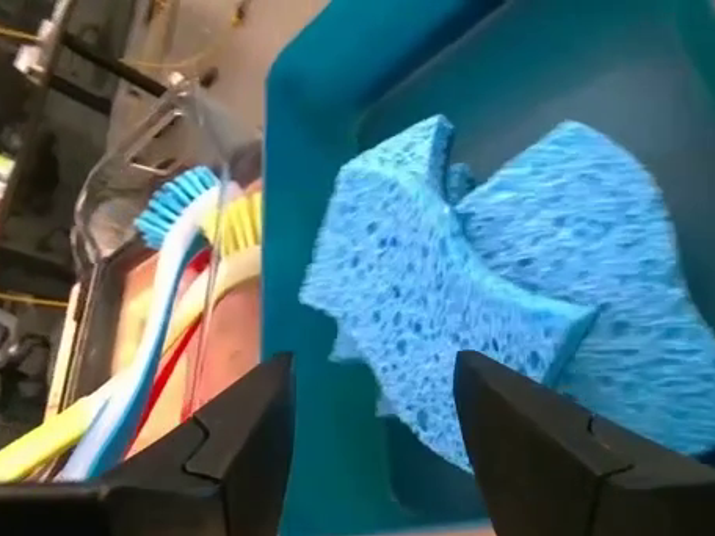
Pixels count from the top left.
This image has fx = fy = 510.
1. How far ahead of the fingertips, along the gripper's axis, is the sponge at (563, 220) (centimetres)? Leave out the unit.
6.4
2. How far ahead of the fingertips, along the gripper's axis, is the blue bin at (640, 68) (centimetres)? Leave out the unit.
12.6
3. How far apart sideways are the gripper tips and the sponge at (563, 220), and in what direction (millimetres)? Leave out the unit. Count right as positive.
+63
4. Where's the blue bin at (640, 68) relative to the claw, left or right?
right
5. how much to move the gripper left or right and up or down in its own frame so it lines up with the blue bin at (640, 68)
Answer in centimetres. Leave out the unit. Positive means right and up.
+11.3, +6.5
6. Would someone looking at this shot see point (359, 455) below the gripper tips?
yes
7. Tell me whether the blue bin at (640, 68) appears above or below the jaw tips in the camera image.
above
